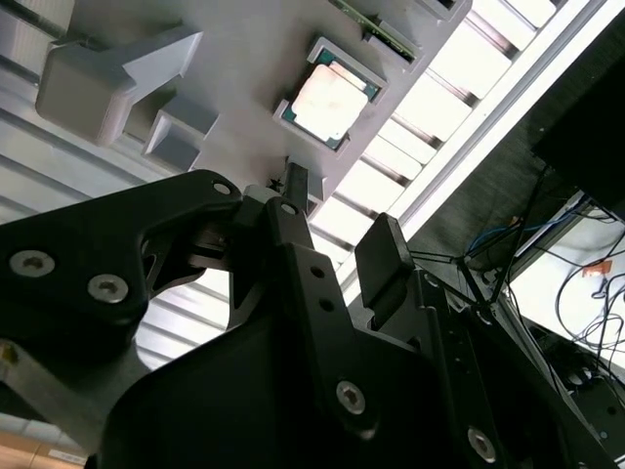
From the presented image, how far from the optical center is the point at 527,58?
0.892ft

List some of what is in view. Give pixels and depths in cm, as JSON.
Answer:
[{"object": "cpu", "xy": [330, 93], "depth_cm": 26.4}]

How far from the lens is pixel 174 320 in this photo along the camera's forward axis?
413 millimetres

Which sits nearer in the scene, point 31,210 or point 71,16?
point 71,16

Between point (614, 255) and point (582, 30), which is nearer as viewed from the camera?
point (582, 30)

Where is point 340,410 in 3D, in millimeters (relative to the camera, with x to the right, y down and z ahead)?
(5, 28, 60)

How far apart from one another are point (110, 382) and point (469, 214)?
138.6cm

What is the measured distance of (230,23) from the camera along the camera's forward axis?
0.254 meters

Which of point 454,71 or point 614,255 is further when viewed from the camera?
point 614,255

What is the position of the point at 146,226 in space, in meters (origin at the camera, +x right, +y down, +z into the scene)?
(-0.035, -0.001, 0.084)

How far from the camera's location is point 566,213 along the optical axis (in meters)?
1.022

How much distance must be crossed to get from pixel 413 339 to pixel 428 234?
1326mm

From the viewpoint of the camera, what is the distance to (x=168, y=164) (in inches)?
10.58

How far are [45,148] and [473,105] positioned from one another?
13.24 inches

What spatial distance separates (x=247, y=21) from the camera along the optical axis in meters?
0.254

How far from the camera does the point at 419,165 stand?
0.317 metres

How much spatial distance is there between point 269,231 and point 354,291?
296mm

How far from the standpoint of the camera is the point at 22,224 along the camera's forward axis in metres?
0.069
